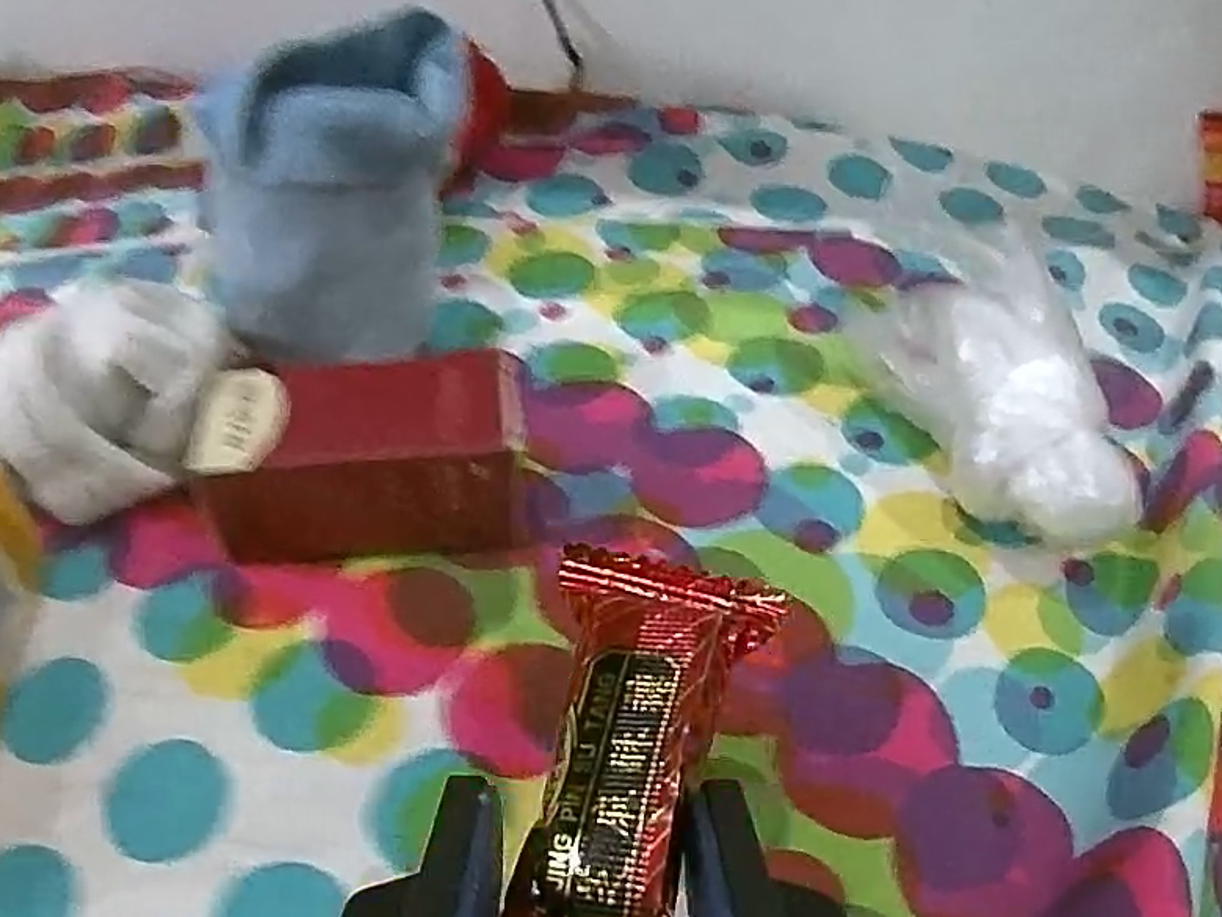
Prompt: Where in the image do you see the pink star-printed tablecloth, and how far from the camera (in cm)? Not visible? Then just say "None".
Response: None

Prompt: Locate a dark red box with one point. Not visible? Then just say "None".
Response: (368,456)

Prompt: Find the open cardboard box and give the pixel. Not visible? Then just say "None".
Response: None

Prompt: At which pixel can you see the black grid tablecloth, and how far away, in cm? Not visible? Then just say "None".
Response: None

